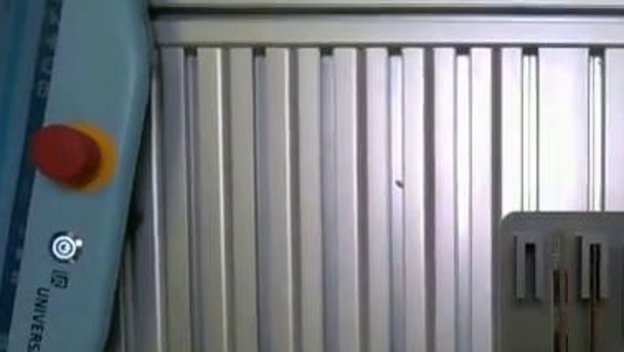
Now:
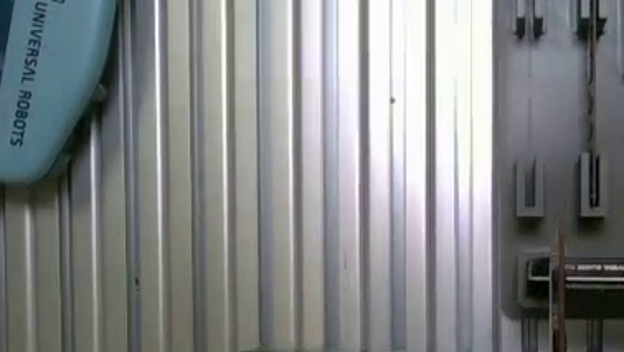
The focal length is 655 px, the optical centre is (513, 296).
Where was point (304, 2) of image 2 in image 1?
[303, 261]
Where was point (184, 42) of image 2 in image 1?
[184, 300]
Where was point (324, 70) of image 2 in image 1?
[324, 328]
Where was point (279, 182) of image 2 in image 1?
out of view
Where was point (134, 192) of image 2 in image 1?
out of view
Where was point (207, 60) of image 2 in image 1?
[207, 318]
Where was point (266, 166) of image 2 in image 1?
out of view
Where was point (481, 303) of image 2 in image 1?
out of view
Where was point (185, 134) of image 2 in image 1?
out of view
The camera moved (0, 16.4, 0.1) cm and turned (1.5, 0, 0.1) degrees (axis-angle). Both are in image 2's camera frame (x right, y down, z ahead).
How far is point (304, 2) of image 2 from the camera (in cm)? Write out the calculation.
In image 1: (303, 261)
Lens distortion: small
With the camera's turn undone = (303, 261) rotated by (-1.5, 0, -0.1) degrees = (303, 279)
Disparity in y = 279 - 2 = 277 px
Pixels from centre = 279 - 296 = -17 px
Depth = (focal length * move down - pixels from centre * move ahead) / disparity = (655 * 16.4 - (-17) * 0.1) / 277 = (10742 - (-1.7)) / 277 = 10743.7 / 277 = 38.8 cm
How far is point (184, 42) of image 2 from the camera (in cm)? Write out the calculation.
In image 1: (184, 300)
Lens distortion: small
With the camera's turn undone = (184, 300) rotated by (-1.5, 0, -0.1) degrees = (184, 318)
Disparity in y = 318 - 42 = 276 px
Pixels from centre = 318 - 296 = 22 px
Depth = (focal length * move down - pixels from centre * move ahead) / disparity = (655 * 16.4 - 22 * 0.1) / 276 = (10742 - 2.2) / 276 = 10739.8 / 276 = 38.9 cm
